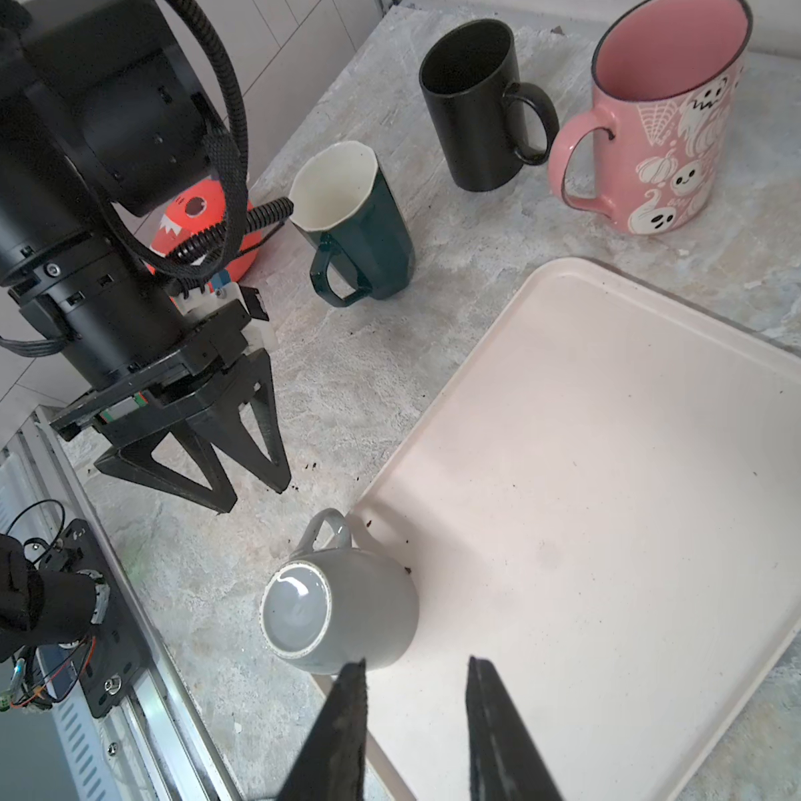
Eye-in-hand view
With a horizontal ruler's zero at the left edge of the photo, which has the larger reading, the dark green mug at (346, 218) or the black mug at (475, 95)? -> The black mug
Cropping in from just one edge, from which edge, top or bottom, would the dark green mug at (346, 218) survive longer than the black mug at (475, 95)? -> Top
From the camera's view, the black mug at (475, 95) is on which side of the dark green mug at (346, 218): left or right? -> Right
